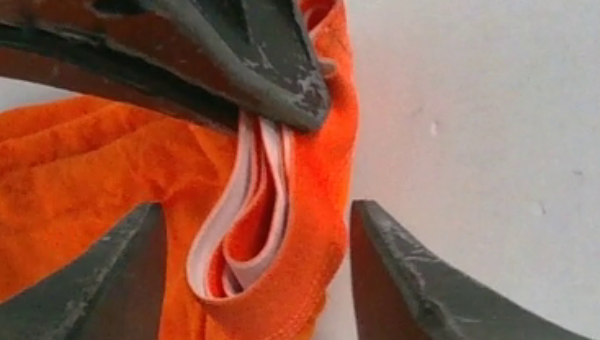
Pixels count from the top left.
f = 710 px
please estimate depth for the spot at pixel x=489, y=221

The camera is 6.7 in from the spot at pixel x=489, y=221.

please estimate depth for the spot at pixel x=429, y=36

The camera is 7.4 in from the spot at pixel x=429, y=36.

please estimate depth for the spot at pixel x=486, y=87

The camera is 7.0 in from the spot at pixel x=486, y=87.

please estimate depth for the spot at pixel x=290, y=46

The camera is 6.0 in from the spot at pixel x=290, y=46.

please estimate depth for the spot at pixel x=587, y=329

The camera is 6.1 in from the spot at pixel x=587, y=329.

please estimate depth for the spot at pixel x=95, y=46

The camera is 4.4 in from the spot at pixel x=95, y=46.

